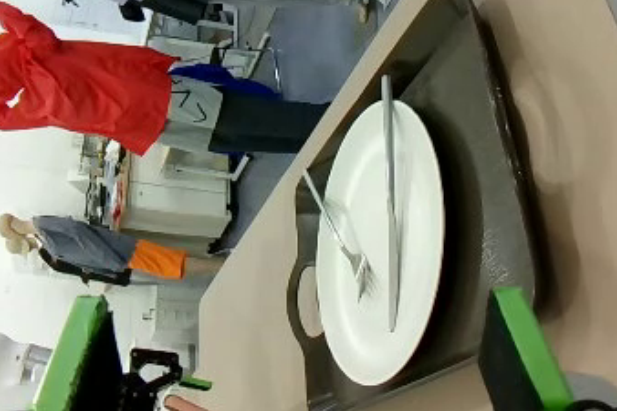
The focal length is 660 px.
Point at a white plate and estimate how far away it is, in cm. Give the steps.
Position in the image: (369, 351)
Edge pixels: (379, 105), (379, 382)
Size in the image = 382 - 105 = 277 px
Actual size ≈ 25.2 cm
Distance = focal length · actual size / size in the image = 660 · 25.2 / 277 = 60.0 cm
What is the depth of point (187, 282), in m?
5.055
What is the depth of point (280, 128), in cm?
282.6
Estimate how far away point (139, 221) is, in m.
4.672
